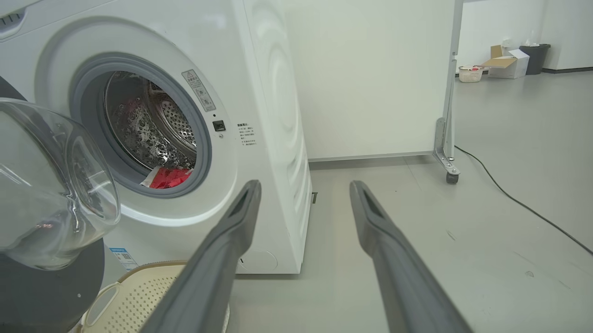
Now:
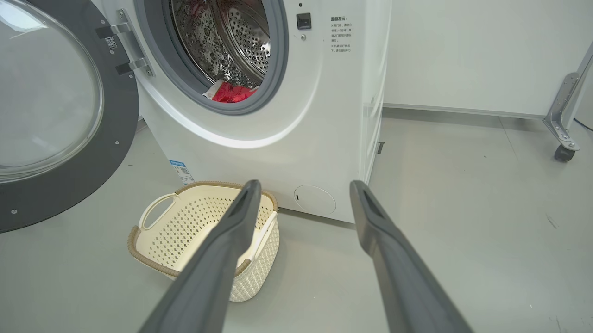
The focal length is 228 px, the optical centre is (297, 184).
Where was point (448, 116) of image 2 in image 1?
[365, 161]
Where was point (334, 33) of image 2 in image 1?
[242, 133]
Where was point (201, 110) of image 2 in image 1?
[140, 197]
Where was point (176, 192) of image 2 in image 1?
[119, 281]
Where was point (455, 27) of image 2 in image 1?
[349, 99]
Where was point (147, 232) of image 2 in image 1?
[91, 329]
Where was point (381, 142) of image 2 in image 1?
[314, 193]
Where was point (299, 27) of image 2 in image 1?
[216, 130]
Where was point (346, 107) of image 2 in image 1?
[264, 182]
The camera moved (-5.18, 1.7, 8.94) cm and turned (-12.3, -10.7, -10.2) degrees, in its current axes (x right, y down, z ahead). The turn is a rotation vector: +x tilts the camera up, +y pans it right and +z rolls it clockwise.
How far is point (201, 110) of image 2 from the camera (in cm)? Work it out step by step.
Match in image 1: (140, 197)
Lens distortion: small
Corrected for the turn = (140, 197) rotated by (12.3, 10.7, 10.2) degrees = (198, 127)
Parallax in y = 127 - 110 = 17 px
Pixels from centre = 127 - 184 = -57 px
Depth = (focal length × move down - pixels from centre × move ahead) / parallax = (228 × 1.7 - (-57) × 8.94) / 17 = (387.6 - (-509.58)) / 17 = 897.18 / 17 = 52.8 cm
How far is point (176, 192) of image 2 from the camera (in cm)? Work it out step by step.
Match in image 1: (119, 281)
Lens distortion: too large to triangulate
Depth by eye ≈ 55.4 cm
